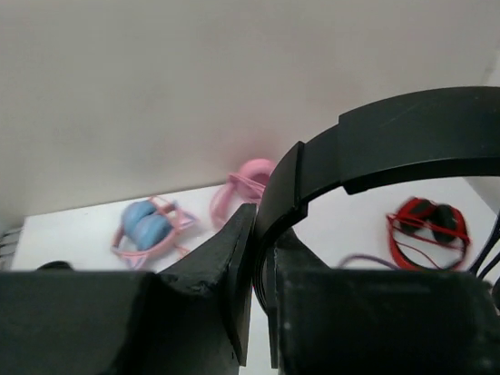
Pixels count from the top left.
If this photo were rotated 180 degrees, would the black boom headset @ (465, 131) end up left of centre? yes
If a flash went off at the camera, which object would its light reach last, the black boom headset @ (465, 131) or the headphones @ (151, 225)? the headphones
Name the side of the headphones @ (151, 225) where the black boom headset @ (465, 131) isn't, right or left. left
Suppose the black boom headset @ (465, 131) and the headphones @ (151, 225) were shifted, keeping their distances from the camera, so it looked straight through both. Which would be in front, the black boom headset @ (465, 131) or the headphones @ (151, 225)? the black boom headset
